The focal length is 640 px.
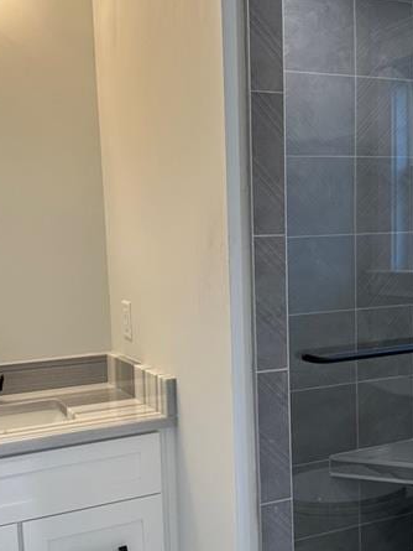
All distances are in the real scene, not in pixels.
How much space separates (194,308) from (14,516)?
2.27 feet

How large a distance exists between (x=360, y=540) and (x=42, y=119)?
173cm

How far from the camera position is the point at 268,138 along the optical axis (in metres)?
1.36

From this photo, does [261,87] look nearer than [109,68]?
Yes

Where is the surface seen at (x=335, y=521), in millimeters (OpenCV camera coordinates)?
(395, 753, 1911)

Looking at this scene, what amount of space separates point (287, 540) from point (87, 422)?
1.97ft

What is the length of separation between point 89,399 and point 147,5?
1147mm

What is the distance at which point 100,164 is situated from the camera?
223 cm

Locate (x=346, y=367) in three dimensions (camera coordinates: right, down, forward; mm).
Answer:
(408, 268, 1848)

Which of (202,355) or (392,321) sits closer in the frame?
(202,355)

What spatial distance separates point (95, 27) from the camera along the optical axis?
221cm

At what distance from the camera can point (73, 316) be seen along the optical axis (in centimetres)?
221

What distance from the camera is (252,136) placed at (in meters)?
1.35

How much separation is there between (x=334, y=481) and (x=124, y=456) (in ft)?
2.16

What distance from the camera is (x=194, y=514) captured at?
5.34 ft

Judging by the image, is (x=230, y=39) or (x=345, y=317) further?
(x=345, y=317)

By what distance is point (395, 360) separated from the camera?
1937mm

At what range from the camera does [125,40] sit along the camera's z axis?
1.93 meters

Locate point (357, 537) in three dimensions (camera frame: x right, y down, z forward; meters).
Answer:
(0.49, 0.84, 2.01)

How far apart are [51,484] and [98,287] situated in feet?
2.66

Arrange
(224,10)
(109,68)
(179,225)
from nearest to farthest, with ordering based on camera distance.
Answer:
(224,10) < (179,225) < (109,68)

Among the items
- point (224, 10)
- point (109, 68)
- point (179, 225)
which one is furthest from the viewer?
point (109, 68)

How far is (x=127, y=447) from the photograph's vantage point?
5.54 ft
